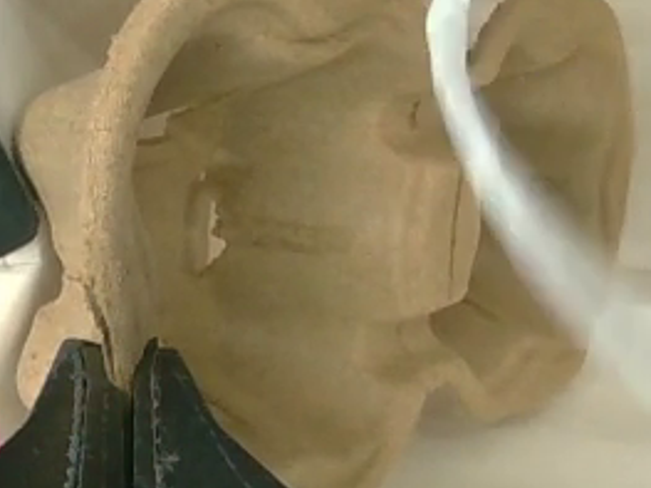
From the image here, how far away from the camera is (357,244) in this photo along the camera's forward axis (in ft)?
0.680

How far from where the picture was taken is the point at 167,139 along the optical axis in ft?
0.611

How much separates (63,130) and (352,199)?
72 mm

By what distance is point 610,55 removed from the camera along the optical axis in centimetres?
26.7

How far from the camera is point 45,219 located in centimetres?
15.9

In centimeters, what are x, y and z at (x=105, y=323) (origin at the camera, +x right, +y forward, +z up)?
(-3.1, 13.4, -1.1)

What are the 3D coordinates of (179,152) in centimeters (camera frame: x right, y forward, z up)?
(-2.9, 19.0, 1.8)

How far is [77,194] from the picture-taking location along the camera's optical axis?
0.469 feet

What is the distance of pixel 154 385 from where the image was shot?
0.380ft

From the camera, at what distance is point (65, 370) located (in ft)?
0.394

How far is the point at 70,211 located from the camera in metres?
0.149

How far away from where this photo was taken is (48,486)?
0.274 ft

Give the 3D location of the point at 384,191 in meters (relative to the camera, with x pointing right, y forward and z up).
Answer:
(0.011, 0.207, 0.011)
